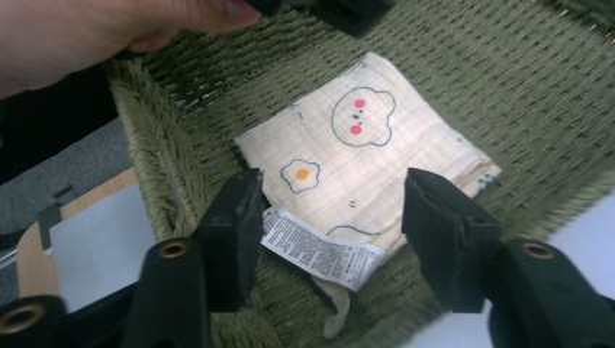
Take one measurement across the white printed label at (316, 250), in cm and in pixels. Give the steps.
Real size: about 2.5 cm
Edges: (307, 272), (323, 235)
Size in the image = sqrt((323 - 307)^2 + (272 - 235)^2) = 40 px
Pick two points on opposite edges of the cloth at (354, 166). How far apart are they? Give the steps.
Real size: about 13.1 cm
Edges: (293, 212), (431, 109)
Size in the image = sqrt((431 - 293)^2 + (212 - 109)^2) = 172 px
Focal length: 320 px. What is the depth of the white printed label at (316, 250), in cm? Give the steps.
Distance = focal length * real size / size in the image = 320 * 2.5 / 40 = 20.0 cm
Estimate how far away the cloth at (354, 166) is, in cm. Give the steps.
Distance = focal length * real size / size in the image = 320 * 13.1 / 172 = 24.4 cm
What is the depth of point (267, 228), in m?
0.214
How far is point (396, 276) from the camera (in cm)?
20.5
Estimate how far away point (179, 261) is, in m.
0.063
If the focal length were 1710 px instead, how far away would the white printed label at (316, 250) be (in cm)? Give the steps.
Distance = focal length * real size / size in the image = 1710 * 2.5 / 40 = 106.9 cm
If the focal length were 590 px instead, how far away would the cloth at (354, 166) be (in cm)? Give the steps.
Distance = focal length * real size / size in the image = 590 * 13.1 / 172 = 44.9 cm
